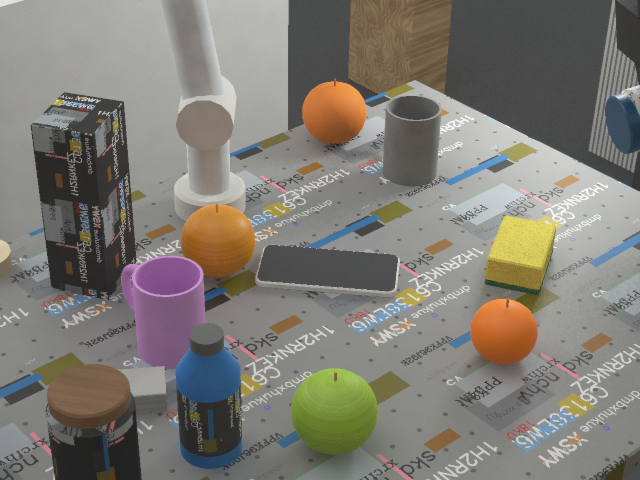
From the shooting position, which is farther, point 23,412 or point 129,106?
point 129,106

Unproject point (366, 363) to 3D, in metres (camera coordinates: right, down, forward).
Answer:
(0.047, 0.126, 1.256)

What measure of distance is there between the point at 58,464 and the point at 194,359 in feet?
0.479

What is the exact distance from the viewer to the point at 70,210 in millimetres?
1284

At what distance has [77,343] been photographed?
1.275 meters

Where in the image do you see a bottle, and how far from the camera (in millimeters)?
(209, 400), 1082 millimeters

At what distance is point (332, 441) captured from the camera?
110.7cm

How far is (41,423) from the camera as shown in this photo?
46.22 inches

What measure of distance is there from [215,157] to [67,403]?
0.500 metres

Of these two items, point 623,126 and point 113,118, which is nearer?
point 113,118

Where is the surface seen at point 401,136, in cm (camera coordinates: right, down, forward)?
(10.0, -12.7, 151.1)

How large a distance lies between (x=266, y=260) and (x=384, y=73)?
5.991 ft

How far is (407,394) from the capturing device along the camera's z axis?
1.218 metres

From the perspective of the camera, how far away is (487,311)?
1237 mm

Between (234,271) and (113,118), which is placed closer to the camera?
(113,118)

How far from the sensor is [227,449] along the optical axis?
1121 mm

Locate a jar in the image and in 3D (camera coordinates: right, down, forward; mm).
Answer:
(93, 425), at (-180, 148, 984)

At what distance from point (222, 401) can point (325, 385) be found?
0.314ft

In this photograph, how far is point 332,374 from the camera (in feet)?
3.702
